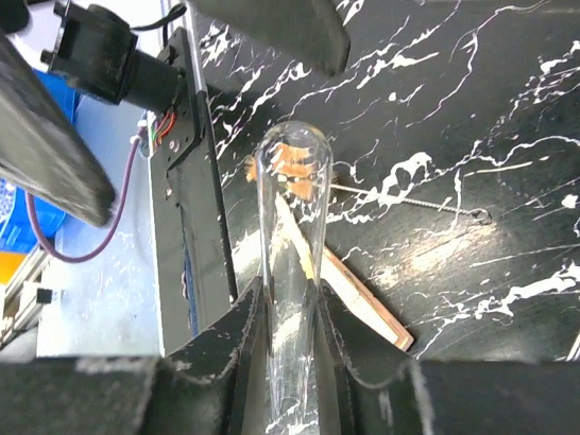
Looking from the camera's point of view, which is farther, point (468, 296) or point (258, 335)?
point (468, 296)

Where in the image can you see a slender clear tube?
[293,228]

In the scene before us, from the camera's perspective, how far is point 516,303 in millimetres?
208

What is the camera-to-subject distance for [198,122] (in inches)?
18.90

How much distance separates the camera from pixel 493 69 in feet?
0.800

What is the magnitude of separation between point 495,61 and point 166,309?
379 mm

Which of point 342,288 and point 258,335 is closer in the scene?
point 258,335

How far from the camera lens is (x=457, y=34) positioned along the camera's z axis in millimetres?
266

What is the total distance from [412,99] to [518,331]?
0.525ft

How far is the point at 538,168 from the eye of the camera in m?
0.214

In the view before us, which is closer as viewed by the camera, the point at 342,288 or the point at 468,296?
the point at 468,296

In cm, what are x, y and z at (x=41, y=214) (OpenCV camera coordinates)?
(-45.3, -0.5, 76.0)

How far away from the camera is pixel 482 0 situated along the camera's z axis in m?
0.258

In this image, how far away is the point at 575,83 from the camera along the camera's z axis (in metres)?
0.211

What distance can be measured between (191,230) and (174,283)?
6.1 cm

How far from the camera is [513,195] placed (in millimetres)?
220

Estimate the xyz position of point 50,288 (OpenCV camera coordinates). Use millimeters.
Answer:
(-444, 131, 766)

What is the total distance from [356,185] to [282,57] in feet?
0.556
